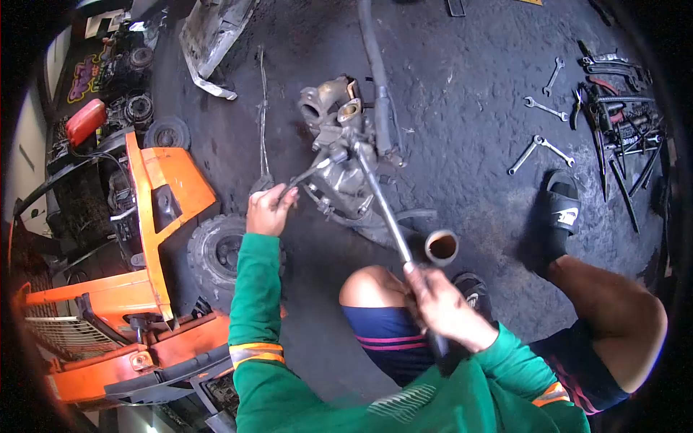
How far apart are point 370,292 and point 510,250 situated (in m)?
0.456

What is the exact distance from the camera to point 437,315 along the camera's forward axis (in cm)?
24.2

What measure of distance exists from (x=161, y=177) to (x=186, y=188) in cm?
25.9

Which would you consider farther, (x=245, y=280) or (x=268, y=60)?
(x=268, y=60)

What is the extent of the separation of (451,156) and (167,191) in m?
1.340

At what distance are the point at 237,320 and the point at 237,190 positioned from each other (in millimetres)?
991

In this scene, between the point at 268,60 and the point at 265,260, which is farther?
the point at 268,60

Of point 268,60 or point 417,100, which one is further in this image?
point 268,60

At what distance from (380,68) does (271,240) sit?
370mm

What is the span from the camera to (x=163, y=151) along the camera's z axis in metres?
1.047

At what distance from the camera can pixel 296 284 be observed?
3.828 feet

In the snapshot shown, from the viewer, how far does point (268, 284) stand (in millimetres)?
378

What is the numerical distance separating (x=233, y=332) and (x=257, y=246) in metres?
0.173

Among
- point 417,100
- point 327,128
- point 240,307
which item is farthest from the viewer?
point 417,100

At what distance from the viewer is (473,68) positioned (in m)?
0.410

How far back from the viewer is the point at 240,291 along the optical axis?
0.366 m

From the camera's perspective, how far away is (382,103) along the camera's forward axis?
346 millimetres

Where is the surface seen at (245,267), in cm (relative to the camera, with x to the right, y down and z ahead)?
(-18.4, 9.3, 37.8)

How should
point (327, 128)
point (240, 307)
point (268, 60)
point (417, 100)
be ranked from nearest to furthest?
1. point (240, 307)
2. point (327, 128)
3. point (417, 100)
4. point (268, 60)

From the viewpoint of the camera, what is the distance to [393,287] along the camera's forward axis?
43.1 centimetres

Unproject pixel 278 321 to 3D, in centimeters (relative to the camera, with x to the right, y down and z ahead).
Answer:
(-13.0, 20.5, 39.2)

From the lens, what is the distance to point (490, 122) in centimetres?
44.2

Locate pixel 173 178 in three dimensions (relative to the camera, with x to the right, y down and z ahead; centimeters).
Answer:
(-102.6, -23.5, 103.3)
